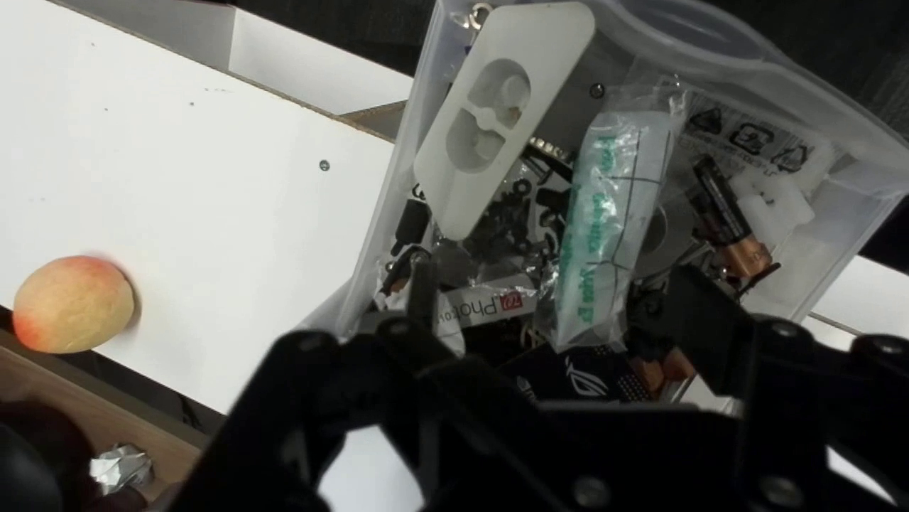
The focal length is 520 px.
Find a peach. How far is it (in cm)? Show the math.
Location: (74, 304)
Edges: (69, 257), (76, 351)
Span in pixels = √((76 - 69)² + (351 - 257)²) = 94 px
True span ≈ 7.4 cm
Depth = focal length × true span / span in pixels = 520 × 7.4 / 94 = 40.9 cm
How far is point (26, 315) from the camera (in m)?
0.383
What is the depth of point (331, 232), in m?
0.376
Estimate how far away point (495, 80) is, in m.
0.183
